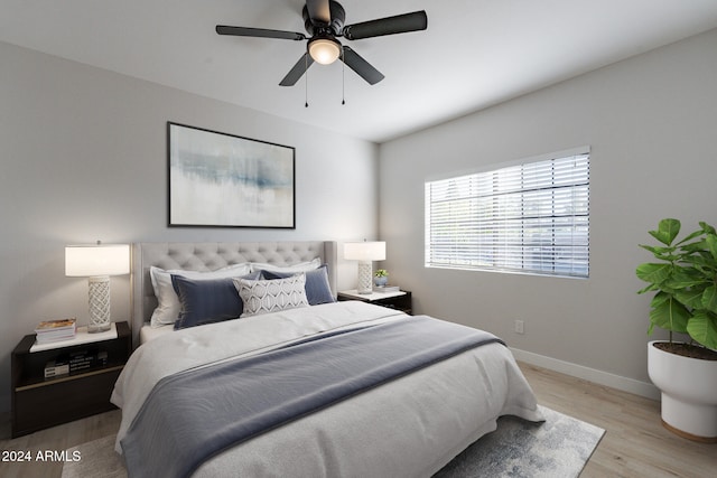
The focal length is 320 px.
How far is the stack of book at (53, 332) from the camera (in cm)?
221.3
